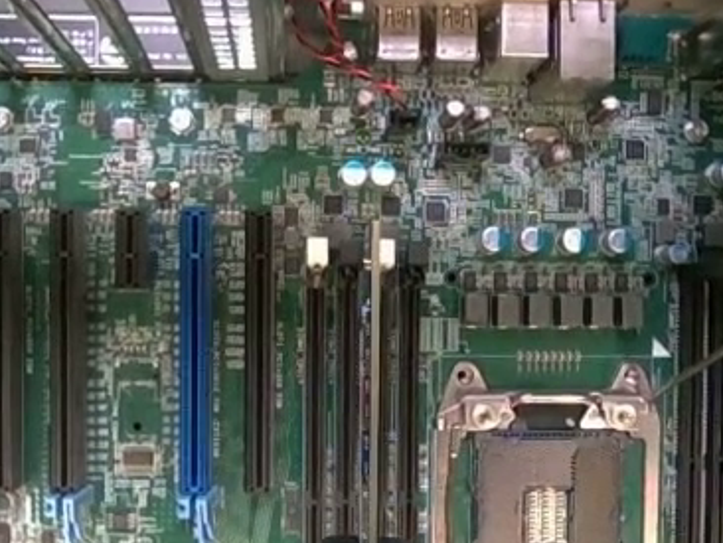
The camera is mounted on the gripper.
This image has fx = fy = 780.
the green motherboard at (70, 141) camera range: 249 mm.
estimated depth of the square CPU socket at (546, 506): 257 mm.
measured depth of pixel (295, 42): 248 mm.
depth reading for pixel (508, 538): 254 mm.
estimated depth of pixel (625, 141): 268 mm.
